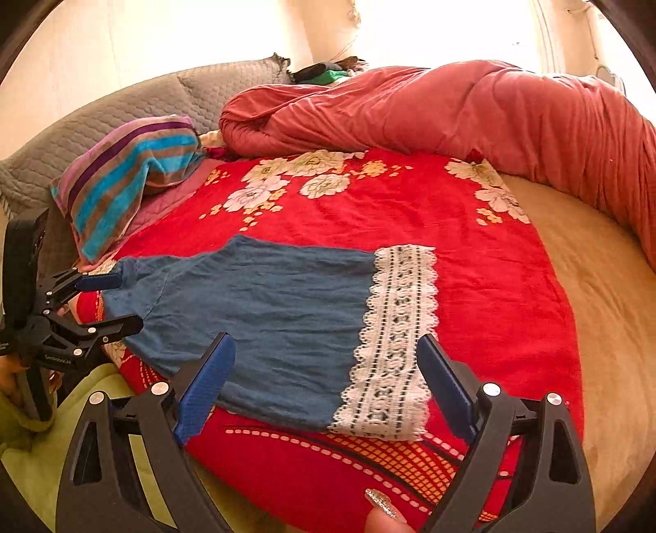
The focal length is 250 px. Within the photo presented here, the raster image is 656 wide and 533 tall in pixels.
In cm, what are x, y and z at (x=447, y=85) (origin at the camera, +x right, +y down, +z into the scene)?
(31.0, -47.5, 46.0)

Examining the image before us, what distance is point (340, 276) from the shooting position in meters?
0.287

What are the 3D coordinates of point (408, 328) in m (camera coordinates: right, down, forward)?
(0.070, 0.049, 0.204)

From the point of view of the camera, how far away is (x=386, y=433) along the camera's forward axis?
0.460 ft

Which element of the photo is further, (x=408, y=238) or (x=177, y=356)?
(x=408, y=238)

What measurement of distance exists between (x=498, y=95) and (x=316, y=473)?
721 millimetres

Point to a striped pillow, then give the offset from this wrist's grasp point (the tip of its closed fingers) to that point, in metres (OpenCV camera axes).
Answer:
(122,176), offset (-0.624, -0.327, 0.414)

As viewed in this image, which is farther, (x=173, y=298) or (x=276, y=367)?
(x=173, y=298)

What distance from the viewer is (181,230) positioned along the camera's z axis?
51.1 centimetres

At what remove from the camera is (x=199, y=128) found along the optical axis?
3.447 feet

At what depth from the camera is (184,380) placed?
0.074 meters

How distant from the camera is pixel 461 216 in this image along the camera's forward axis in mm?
333

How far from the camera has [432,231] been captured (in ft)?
1.071

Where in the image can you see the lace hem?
(393, 340)

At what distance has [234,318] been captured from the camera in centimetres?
25.9

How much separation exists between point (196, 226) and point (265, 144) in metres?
0.448

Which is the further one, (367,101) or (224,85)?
(224,85)

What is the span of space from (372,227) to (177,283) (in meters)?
0.301

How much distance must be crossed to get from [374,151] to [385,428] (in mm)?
614
